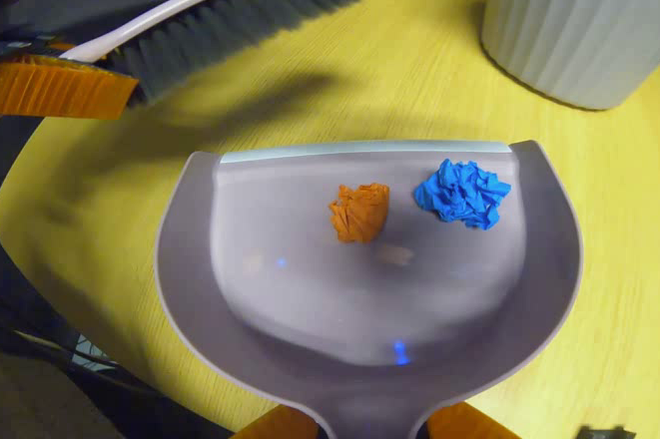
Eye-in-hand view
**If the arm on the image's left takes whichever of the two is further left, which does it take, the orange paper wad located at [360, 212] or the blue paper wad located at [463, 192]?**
The orange paper wad

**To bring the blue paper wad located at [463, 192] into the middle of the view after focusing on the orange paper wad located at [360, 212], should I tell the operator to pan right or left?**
Right

